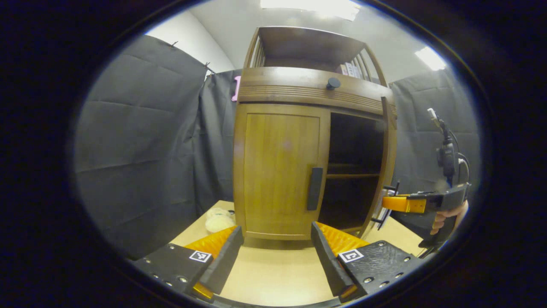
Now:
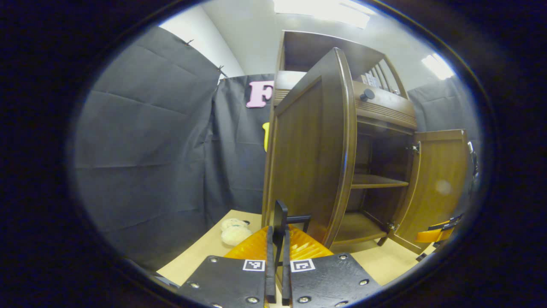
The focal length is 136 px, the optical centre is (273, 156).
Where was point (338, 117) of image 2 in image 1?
moved
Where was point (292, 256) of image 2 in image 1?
on the gripper
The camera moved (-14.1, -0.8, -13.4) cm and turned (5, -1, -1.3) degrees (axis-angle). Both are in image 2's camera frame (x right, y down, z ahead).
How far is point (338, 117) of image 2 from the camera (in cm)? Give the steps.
Match in image 1: it moved, so can't triangulate
Estimated depth ~ 12.7 cm
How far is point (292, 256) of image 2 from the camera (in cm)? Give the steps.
Match in image 1: it moves with the camera, so can't triangulate
Estimated depth ~ 7.2 cm
